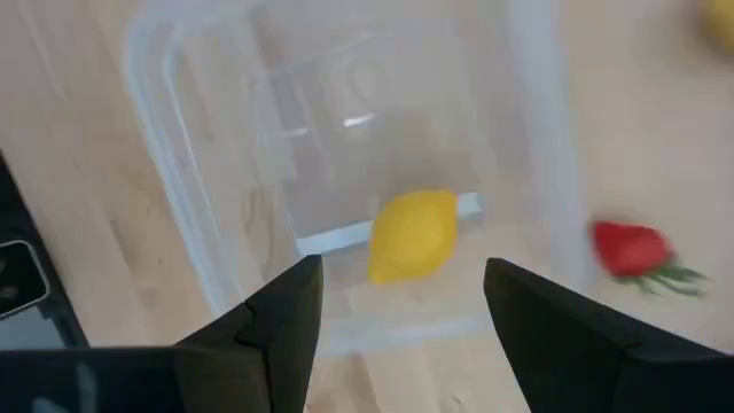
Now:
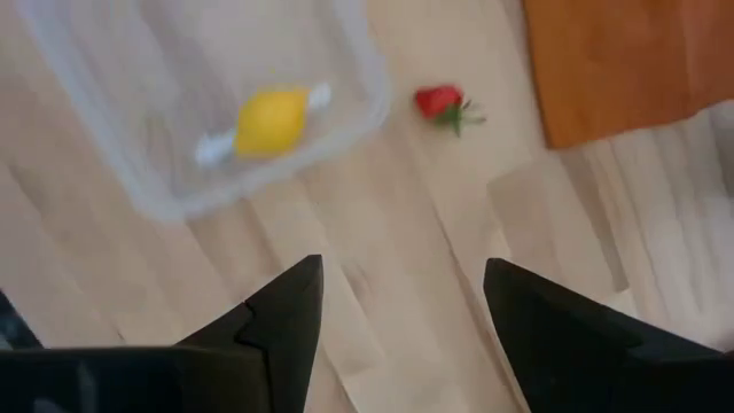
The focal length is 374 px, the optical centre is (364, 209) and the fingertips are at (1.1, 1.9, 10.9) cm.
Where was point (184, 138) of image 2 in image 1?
[292, 222]
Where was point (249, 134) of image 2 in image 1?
[383, 255]
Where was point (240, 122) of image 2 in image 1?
[375, 234]
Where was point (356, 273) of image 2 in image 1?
[451, 404]
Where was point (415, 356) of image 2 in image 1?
out of view
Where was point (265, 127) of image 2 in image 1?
[406, 252]
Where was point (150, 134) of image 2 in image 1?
[253, 209]
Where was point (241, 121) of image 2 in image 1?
[377, 233]
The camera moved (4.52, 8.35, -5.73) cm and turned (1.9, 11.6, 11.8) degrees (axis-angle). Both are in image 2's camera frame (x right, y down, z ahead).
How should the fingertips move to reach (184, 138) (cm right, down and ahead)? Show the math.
Match in image 1: (292, 222)
Lens distortion: small
Without the rotation = (292, 222) rotated by (-1.9, -11.6, -11.8) degrees = (215, 259)
Shift in y = 259 − 138 = 121 px
Pixels from centre = 259 − 209 = 50 px
Depth = (focal length × move down − pixels from centre × move ahead) / shift = (374 × 8.35 − 50 × (-5.73)) / 121 = (3122.9 − (-286.5)) / 121 = 3409.4 / 121 = 28.2 cm
Right of the camera = (x − centre x) × depth / focal length = (184 − 364) × 28.2 / 374 = -13.6 cm
Down from the camera = (y − centre y) × depth / focal length = (138 − 209) × 28.2 / 374 = -5.4 cm
Offset = (right, down, depth) − fingertips = (-13.6, -5.4, 28.2) − (1.1, 1.9, 10.9) = (-14.7, -7.3, 17.3) cm
Between the fingers? no
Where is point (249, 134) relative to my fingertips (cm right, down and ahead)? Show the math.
Match in image 1: (383, 255)
Lens distortion: small
Without the rotation = (383, 255) rotated by (-1.9, -11.6, -11.8) degrees = (318, 271)
Shift in y = 271 − 134 = 137 px
Pixels from centre = 271 − 209 = 62 px
Depth = (focal length × move down − pixels from centre × move ahead) / shift = (374 × 8.35 − 62 × (-5.73)) / 137 = (3122.9 − (-355.26)) / 137 = 3478.16 / 137 = 25.4 cm
Right of the camera = (x − centre x) × depth / focal length = (249 − 364) × 25.4 / 374 = -7.8 cm
Down from the camera = (y − centre y) × depth / focal length = (134 − 209) × 25.4 / 374 = -5.1 cm
Offset = (right, down, depth) − fingertips = (-7.8, -5.1, 25.4) − (1.1, 1.9, 10.9) = (-8.9, -7.0, 14.5) cm
Between the fingers? no
